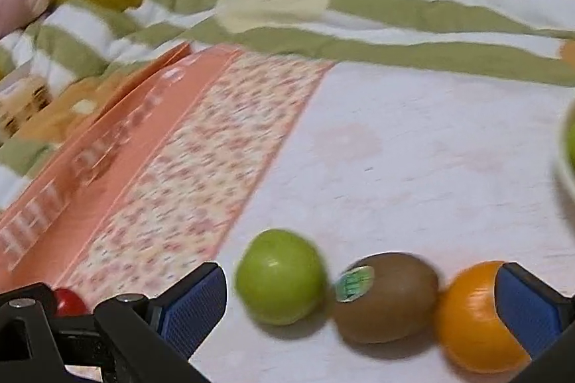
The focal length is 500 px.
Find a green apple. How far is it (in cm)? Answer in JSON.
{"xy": [282, 286], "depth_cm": 25.4}
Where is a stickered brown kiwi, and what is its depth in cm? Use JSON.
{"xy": [386, 296], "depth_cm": 23.7}
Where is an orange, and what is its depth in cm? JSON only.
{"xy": [476, 319], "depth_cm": 22.3}
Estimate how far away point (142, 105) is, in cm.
44.0
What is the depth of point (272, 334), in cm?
27.3
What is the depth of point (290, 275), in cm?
25.5
